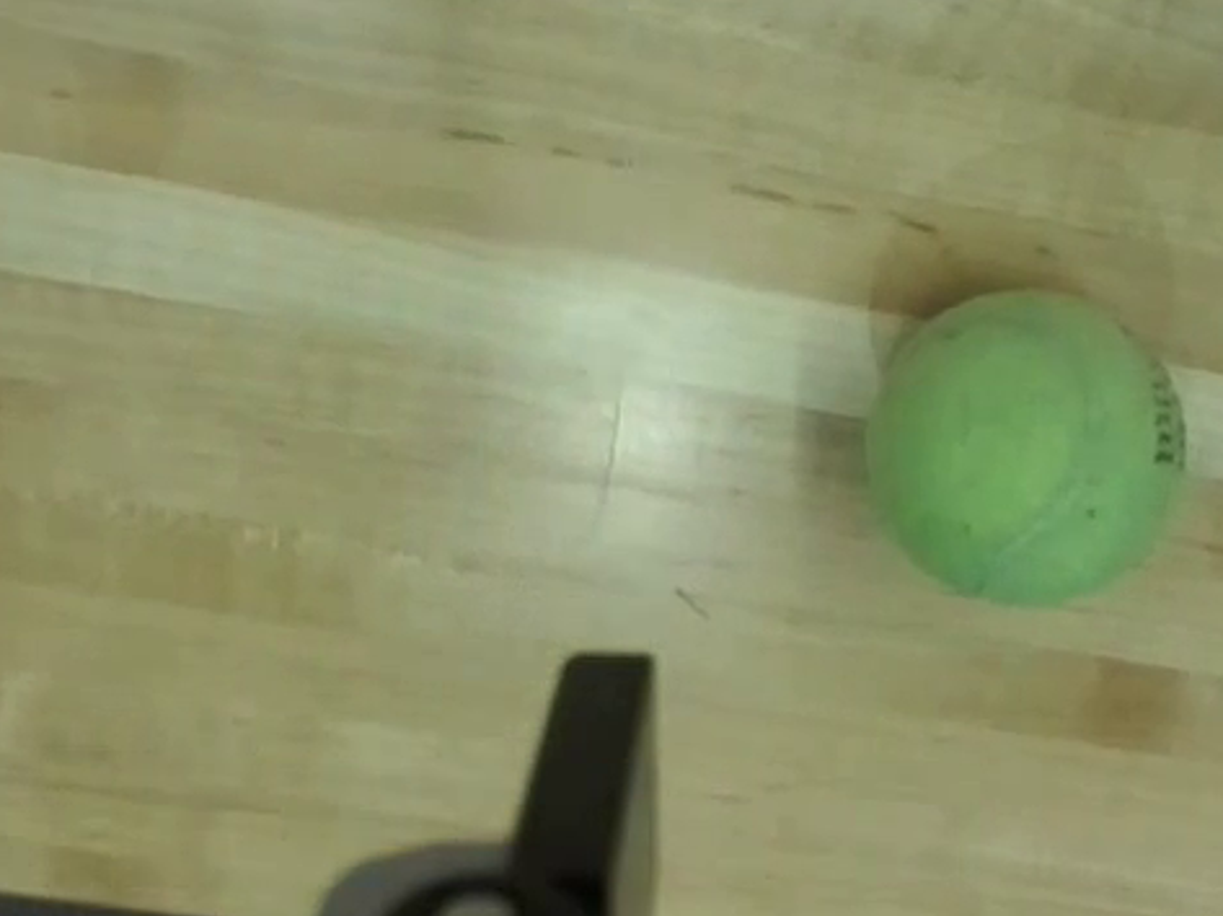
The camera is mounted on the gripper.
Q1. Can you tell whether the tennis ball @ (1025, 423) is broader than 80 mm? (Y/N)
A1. N

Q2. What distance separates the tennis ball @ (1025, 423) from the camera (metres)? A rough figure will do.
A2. 0.36 m

